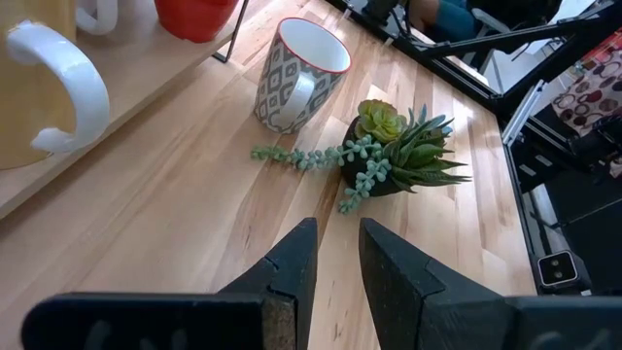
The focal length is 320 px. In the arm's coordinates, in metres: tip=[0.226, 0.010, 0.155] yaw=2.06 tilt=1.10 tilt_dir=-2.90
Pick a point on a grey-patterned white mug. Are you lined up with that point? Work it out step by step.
Grey-patterned white mug: at (284, 112)
Where the gripper would land if lowered straight down: (228, 338)
Offset right in the picture: about 0.010 m
Offset up in the picture: about 0.201 m
Picture right, in the arm's axes = (cos(yaw), sin(yaw)) = (cos(2.06), sin(2.06)) = (-0.470, 0.883)
Picture up, in the arm's axes = (-sin(yaw), cos(yaw)) = (-0.883, -0.470)
Move = offset right * picture right + offset up * picture up = 0.010 * (-0.470, 0.883) + 0.201 * (-0.883, -0.470) = (-0.182, -0.086) m
New position = tip + move = (0.226, 0.010) + (-0.182, -0.086) = (0.044, -0.076) m
Distance to move = sqrt((-0.182)^2 + (-0.086)^2) = 0.201 m
Lined up (within 0.02 m)? 0.201 >= 0.02, so no
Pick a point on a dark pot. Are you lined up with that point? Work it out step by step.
Dark pot: at (383, 189)
Where the gripper would land if lowered straight down: (228, 338)
Offset right in the picture: about 0.131 m
Offset up in the picture: about 0.150 m
Picture right, in the arm's axes = (cos(yaw), sin(yaw)) = (cos(2.06), sin(2.06)) = (-0.470, 0.883)
Picture up, in the arm's axes = (-sin(yaw), cos(yaw)) = (-0.883, -0.470)
Move = offset right * picture right + offset up * picture up = 0.131 * (-0.470, 0.883) + 0.150 * (-0.883, -0.470) = (-0.194, 0.045) m
New position = tip + move = (0.226, 0.010) + (-0.194, 0.045) = (0.032, 0.055) m
Distance to move = sqrt((-0.194)^2 + 0.045^2) = 0.199 m
Lined up (within 0.02 m)? 0.199 >= 0.02, so no
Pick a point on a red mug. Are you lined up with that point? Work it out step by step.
Red mug: at (192, 18)
Where the gripper would land if lowered straight down: (228, 338)
Offset right in the picture: about -0.099 m
Offset up in the picture: about 0.262 m
Picture right, in the arm's axes = (cos(yaw), sin(yaw)) = (cos(2.06), sin(2.06)) = (-0.470, 0.883)
Picture up, in the arm's axes = (-sin(yaw), cos(yaw)) = (-0.883, -0.470)
Move = offset right * picture right + offset up * picture up = -0.099 * (-0.470, 0.883) + 0.262 * (-0.883, -0.470) = (-0.185, -0.211) m
New position = tip + move = (0.226, 0.010) + (-0.185, -0.211) = (0.041, -0.201) m
Distance to move = sqrt((-0.185)^2 + (-0.211)^2) = 0.281 m
Lined up (within 0.02 m)? 0.281 >= 0.02, so no
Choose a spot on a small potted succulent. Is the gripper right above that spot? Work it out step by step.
Small potted succulent: at (390, 152)
Where the gripper would land if lowered straight down: (228, 338)
Offset right in the picture: about 0.118 m
Offset up in the picture: about 0.168 m
Picture right, in the arm's axes = (cos(yaw), sin(yaw)) = (cos(2.06), sin(2.06)) = (-0.470, 0.883)
Picture up, in the arm's axes = (-sin(yaw), cos(yaw)) = (-0.883, -0.470)
Move = offset right * picture right + offset up * picture up = 0.118 * (-0.470, 0.883) + 0.168 * (-0.883, -0.470) = (-0.204, 0.025) m
New position = tip + move = (0.226, 0.010) + (-0.204, 0.025) = (0.022, 0.035) m
Distance to move = sqrt((-0.204)^2 + 0.025^2) = 0.206 m
Lined up (within 0.02 m)? 0.206 >= 0.02, so no
